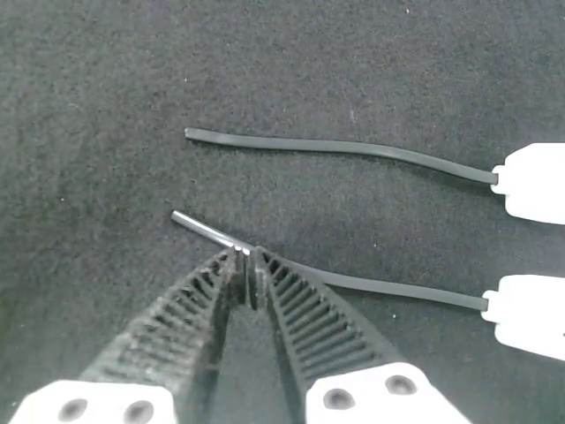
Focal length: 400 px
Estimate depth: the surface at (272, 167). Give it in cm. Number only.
17.1
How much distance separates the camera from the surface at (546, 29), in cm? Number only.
18.9
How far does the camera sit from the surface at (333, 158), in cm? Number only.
17.3
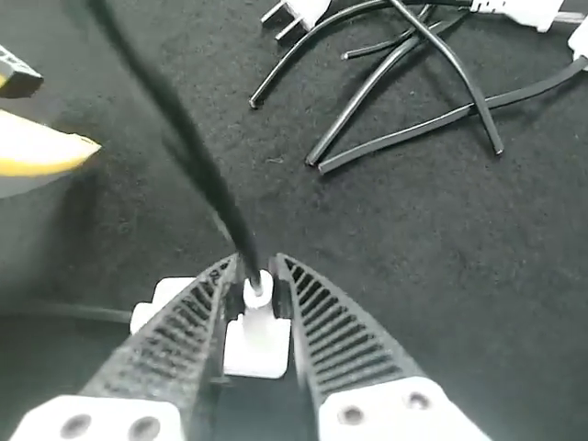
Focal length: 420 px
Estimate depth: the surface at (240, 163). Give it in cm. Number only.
18.3
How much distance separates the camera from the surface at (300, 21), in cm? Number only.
20.1
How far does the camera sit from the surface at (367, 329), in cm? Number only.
9.7
